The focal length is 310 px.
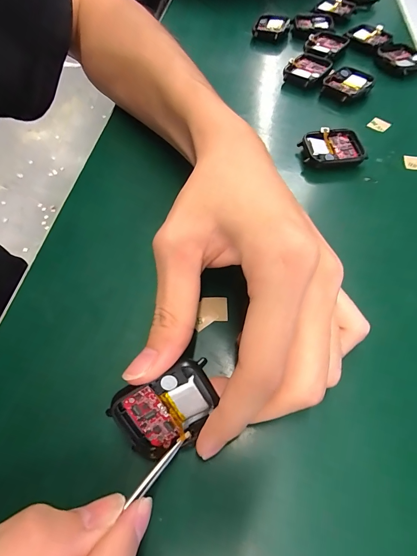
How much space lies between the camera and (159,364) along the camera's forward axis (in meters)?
0.126

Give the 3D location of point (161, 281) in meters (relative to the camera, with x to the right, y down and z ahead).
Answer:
(-0.021, 0.002, 0.140)

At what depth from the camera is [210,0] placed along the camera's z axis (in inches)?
16.46

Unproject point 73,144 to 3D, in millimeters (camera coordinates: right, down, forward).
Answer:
(-643, -633, 1465)

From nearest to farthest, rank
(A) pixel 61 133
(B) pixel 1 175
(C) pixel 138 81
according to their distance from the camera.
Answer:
(C) pixel 138 81 → (B) pixel 1 175 → (A) pixel 61 133

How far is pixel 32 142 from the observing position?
1.449 m

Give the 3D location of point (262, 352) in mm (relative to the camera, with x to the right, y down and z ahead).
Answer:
(20, 28, 115)

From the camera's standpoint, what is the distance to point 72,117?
5.140 feet

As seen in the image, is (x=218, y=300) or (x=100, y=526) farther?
(x=218, y=300)

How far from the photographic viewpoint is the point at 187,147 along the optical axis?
198mm

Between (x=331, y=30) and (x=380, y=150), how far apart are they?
0.624ft

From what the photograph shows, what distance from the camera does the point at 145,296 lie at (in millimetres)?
190

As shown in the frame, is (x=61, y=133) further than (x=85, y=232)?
Yes

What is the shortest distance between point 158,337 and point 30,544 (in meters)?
0.075

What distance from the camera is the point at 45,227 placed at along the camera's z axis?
3.889 feet

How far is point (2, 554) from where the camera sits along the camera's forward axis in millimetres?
89

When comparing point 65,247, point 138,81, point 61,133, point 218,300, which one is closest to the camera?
point 218,300

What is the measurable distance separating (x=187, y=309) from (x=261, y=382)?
0.043 m

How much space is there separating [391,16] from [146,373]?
49.6 centimetres

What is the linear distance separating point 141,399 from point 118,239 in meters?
0.115

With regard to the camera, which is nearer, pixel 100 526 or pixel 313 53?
pixel 100 526

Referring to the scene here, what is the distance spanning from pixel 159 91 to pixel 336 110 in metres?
0.173

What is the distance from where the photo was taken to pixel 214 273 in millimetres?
185
